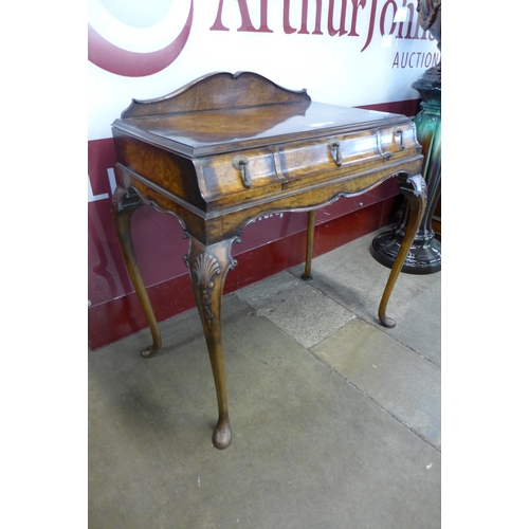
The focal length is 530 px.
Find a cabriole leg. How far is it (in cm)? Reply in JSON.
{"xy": [212, 316], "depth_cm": 130.9}
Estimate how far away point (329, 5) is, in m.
1.939
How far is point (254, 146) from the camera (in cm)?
126.3
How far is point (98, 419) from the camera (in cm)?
160.0
